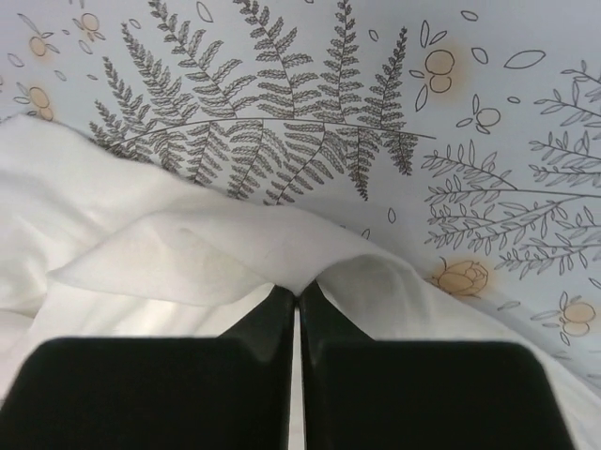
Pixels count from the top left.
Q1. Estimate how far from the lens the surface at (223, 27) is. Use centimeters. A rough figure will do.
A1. Approx. 13 cm.

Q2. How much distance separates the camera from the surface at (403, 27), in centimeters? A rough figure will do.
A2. Approx. 12 cm.

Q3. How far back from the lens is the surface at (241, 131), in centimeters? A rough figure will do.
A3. Approx. 15 cm.

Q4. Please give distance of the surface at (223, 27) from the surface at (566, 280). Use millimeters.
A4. Approx. 159 mm.

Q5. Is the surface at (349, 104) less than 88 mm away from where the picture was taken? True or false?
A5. False.

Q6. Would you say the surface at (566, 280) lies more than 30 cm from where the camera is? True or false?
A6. False.

